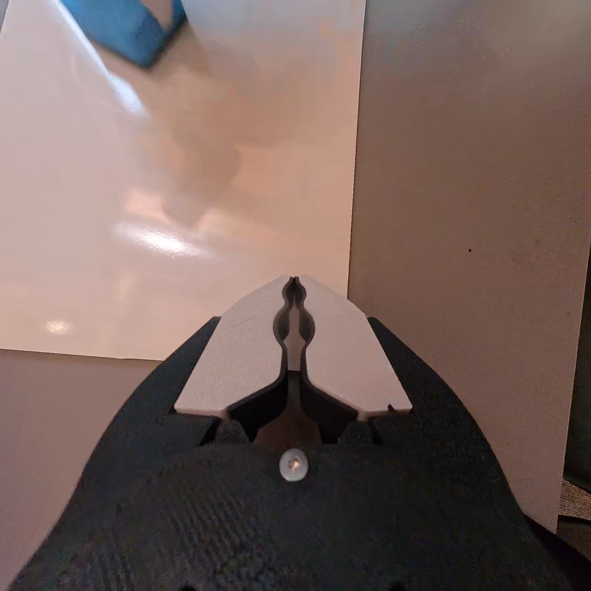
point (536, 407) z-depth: 14.8 centimetres
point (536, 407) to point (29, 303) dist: 30.0 centimetres
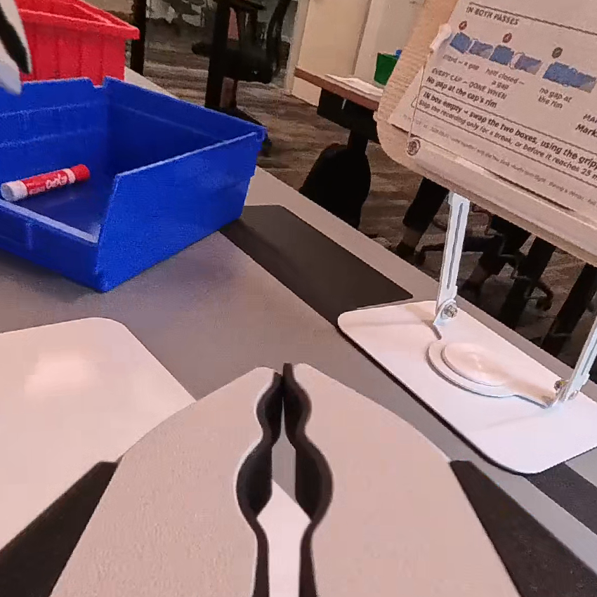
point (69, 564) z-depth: 7.1 centimetres
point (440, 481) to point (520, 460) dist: 34.9 centimetres
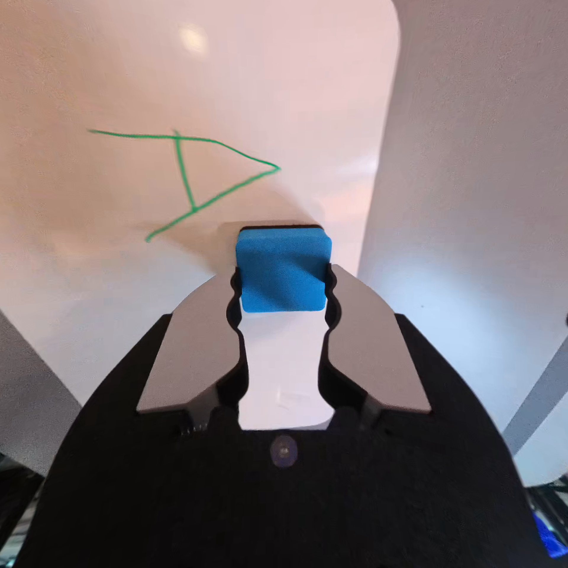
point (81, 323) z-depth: 16.5 centimetres
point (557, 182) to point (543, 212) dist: 1.7 centimetres
